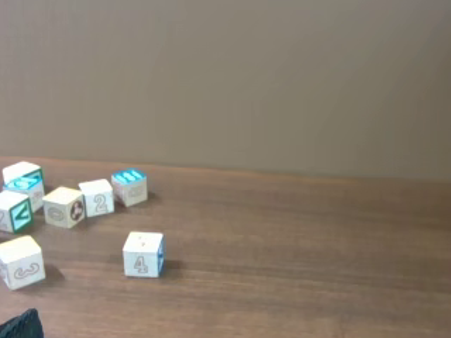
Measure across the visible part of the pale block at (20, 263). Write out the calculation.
Physical size ≈ 4.1 cm
Edges: (13, 239), (28, 285)
Size in pixels = √((28 - 13)² + (285 - 239)²) = 48 px
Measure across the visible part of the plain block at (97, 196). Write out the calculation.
Physical size ≈ 3.9 cm
Edges: (94, 180), (101, 215)
Size in pixels = √((101 - 94)² + (215 - 180)²) = 36 px
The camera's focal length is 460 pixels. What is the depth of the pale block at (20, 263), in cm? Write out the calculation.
Depth = focal length × physical size / size in pixels = 460 × 4.1 / 48 = 39.3 cm
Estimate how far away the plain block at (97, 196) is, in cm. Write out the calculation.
Depth = focal length × physical size / size in pixels = 460 × 3.9 / 36 = 49.8 cm
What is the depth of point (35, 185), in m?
0.50
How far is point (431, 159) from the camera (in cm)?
63.5
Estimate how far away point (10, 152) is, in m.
0.64
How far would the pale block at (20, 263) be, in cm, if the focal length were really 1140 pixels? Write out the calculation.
Depth = focal length × physical size / size in pixels = 1140 × 4.1 / 48 = 97.4 cm
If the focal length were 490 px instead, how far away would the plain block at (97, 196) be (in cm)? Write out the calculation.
Depth = focal length × physical size / size in pixels = 490 × 3.9 / 36 = 53.1 cm
